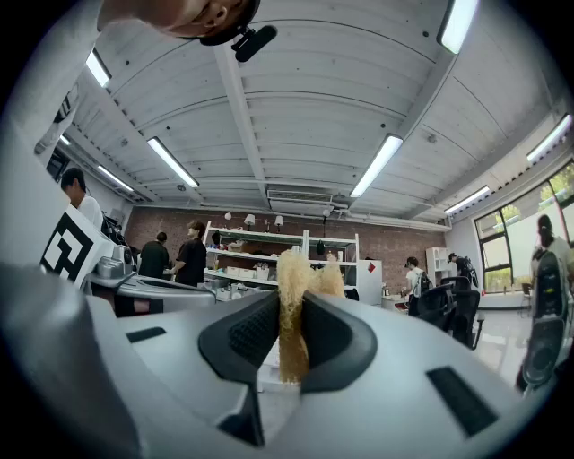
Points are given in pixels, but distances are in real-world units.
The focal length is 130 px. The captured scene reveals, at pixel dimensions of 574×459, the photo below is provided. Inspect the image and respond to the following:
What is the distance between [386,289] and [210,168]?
180.59 inches

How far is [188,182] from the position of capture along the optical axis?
2051mm

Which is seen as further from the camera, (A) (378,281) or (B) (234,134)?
(A) (378,281)

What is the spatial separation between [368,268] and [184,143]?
3.870 meters

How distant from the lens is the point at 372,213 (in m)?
3.299

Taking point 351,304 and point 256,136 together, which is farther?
point 256,136

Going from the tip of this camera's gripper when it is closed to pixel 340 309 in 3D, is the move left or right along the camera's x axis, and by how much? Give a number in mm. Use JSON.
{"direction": "right", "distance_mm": 35}

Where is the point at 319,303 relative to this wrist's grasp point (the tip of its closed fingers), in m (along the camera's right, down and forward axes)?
(0.025, -0.003, -0.027)

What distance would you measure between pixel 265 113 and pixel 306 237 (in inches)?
78.17

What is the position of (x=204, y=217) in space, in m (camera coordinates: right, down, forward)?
(-2.303, -0.219, 3.233)

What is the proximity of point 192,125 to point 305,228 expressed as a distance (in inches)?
113.60

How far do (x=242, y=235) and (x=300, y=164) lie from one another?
1.701 meters

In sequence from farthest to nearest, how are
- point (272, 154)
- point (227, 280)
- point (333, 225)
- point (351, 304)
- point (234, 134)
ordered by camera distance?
point (333, 225)
point (227, 280)
point (272, 154)
point (234, 134)
point (351, 304)

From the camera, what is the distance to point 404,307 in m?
1.898

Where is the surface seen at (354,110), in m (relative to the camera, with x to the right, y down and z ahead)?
(0.704, -1.284, 1.153)

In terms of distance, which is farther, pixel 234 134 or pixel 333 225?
pixel 333 225

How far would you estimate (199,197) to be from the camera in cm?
329.2

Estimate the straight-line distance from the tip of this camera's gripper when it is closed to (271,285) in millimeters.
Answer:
2530

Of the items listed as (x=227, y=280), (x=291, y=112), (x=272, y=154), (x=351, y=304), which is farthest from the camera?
(x=227, y=280)

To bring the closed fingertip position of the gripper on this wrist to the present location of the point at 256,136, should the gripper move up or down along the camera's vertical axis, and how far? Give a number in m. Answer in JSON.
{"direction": "up", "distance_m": 1.285}

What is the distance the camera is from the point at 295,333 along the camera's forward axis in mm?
93

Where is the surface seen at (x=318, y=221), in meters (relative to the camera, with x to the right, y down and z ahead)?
(0.662, -0.091, 3.230)

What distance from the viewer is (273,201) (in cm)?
270.0

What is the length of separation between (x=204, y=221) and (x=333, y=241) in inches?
125.49

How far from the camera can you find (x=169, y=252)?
288.7 cm

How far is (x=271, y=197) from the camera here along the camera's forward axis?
2.596 m

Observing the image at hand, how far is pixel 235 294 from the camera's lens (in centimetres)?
202.6
